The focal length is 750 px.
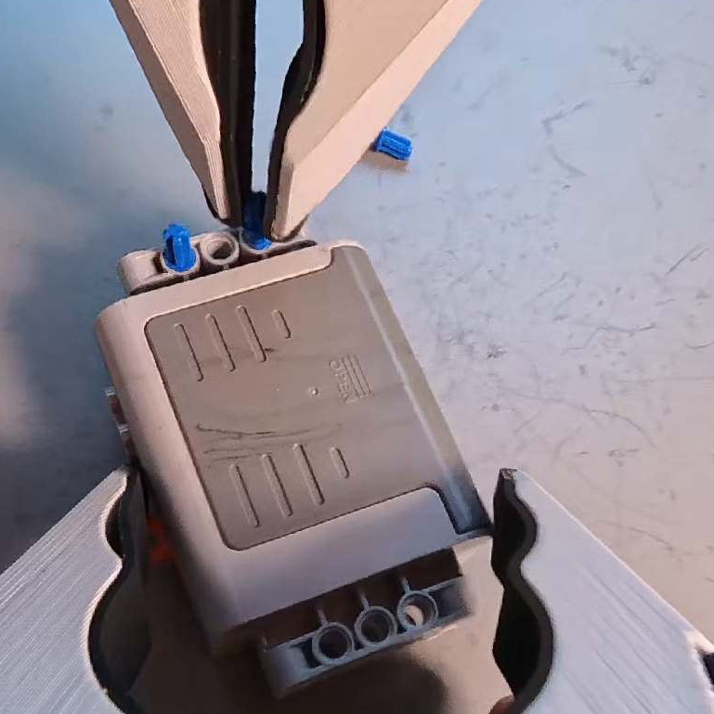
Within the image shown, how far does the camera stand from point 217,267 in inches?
6.08

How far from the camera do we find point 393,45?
0.115 metres

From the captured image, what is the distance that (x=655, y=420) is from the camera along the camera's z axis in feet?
0.599

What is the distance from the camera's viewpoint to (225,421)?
0.437 ft

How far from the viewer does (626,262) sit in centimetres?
20.4

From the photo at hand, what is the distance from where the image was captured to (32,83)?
0.675 ft

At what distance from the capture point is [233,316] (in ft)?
0.472
